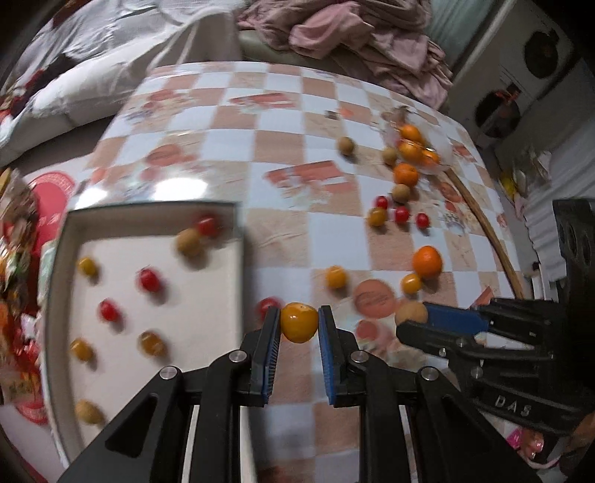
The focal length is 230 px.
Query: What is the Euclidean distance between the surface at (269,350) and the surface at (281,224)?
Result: roughly 0.162 m
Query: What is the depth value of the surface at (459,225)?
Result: roughly 0.294 m
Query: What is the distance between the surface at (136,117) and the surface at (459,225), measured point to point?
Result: roughly 0.546 m
